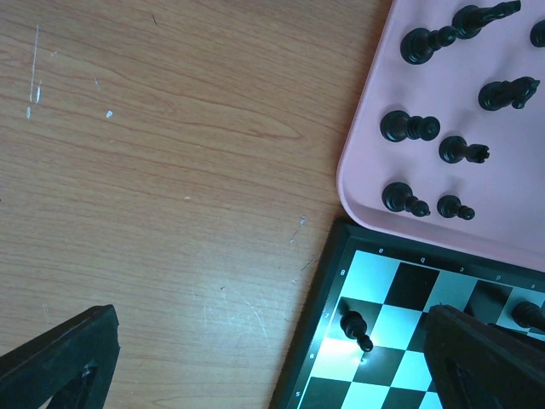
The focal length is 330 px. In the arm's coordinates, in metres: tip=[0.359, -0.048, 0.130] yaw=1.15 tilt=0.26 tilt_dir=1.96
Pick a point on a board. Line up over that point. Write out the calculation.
Board: pixel (381, 276)
Spot straight below the gripper: (237, 216)
Gap right in the picture: about 0.091 m
Gap up in the picture: about -0.041 m
Picture right, in the arm's axes = (cos(yaw), sin(yaw)) = (cos(1.15), sin(1.15)) = (0.408, 0.913)
Picture up, in the arm's axes = (-sin(yaw), cos(yaw)) = (-0.913, 0.408)
Move = gap right * picture right + gap up * picture up = 0.091 * (0.408, 0.913) + (-0.041) * (-0.913, 0.408) = (0.075, 0.066) m
New position = tip + move = (0.359, -0.048) + (0.075, 0.066) = (0.434, 0.018) m
Length of the move = sqrt(0.075^2 + 0.066^2) = 0.100 m
Lined up already (within 0.02 m)? 0.100 >= 0.02, so no
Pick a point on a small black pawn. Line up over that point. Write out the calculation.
Small black pawn: pixel (398, 198)
Spot straight below the gripper: (237, 216)
Gap right in the picture: about 0.101 m
Gap up in the picture: about 0.010 m
Picture right, in the arm's axes = (cos(yaw), sin(yaw)) = (cos(1.15), sin(1.15)) = (0.408, 0.913)
Picture up, in the arm's axes = (-sin(yaw), cos(yaw)) = (-0.913, 0.408)
Move = gap right * picture right + gap up * picture up = 0.101 * (0.408, 0.913) + 0.010 * (-0.913, 0.408) = (0.032, 0.096) m
New position = tip + move = (0.359, -0.048) + (0.032, 0.096) = (0.391, 0.048) m
Length of the move = sqrt(0.032^2 + 0.096^2) = 0.101 m
Lined up already (within 0.02 m)? 0.101 >= 0.02, so no
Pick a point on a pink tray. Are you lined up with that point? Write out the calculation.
Pink tray: pixel (504, 187)
Spot straight below the gripper: (237, 216)
Gap right in the picture: about 0.186 m
Gap up in the picture: about 0.012 m
Picture right, in the arm's axes = (cos(yaw), sin(yaw)) = (cos(1.15), sin(1.15)) = (0.408, 0.913)
Picture up, in the arm's axes = (-sin(yaw), cos(yaw)) = (-0.913, 0.408)
Move = gap right * picture right + gap up * picture up = 0.186 * (0.408, 0.913) + 0.012 * (-0.913, 0.408) = (0.065, 0.175) m
New position = tip + move = (0.359, -0.048) + (0.065, 0.175) = (0.424, 0.127) m
Length of the move = sqrt(0.065^2 + 0.175^2) = 0.187 m
Lined up (within 0.02 m)? 0.187 >= 0.02, so no
